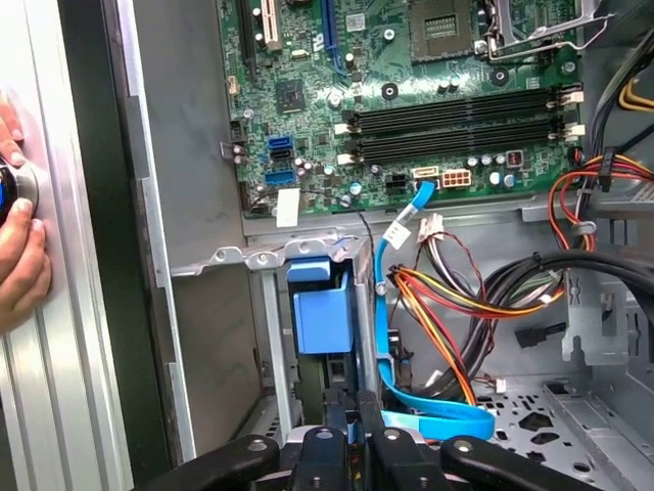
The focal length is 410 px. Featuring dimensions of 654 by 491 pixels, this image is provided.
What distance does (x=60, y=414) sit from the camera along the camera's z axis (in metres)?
0.380

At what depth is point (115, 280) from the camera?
162mm

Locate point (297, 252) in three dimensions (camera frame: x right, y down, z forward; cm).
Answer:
(-1.2, 0.1, 16.4)

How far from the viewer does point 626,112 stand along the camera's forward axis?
0.277 meters

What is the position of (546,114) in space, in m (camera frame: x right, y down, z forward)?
(0.150, -0.093, 0.273)

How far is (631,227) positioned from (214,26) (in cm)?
32.0

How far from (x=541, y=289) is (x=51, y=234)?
15.83 inches

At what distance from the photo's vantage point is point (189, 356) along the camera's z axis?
221mm

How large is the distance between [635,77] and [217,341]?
1.094 ft

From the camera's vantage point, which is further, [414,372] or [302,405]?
[414,372]

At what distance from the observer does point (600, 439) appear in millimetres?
242

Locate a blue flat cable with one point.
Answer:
[435, 413]

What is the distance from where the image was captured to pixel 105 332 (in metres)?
0.368

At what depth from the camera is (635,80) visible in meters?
0.274

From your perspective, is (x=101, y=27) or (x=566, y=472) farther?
(x=566, y=472)

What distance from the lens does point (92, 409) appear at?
37.6cm

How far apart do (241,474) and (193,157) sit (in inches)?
7.96

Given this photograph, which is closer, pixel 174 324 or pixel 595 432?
pixel 174 324
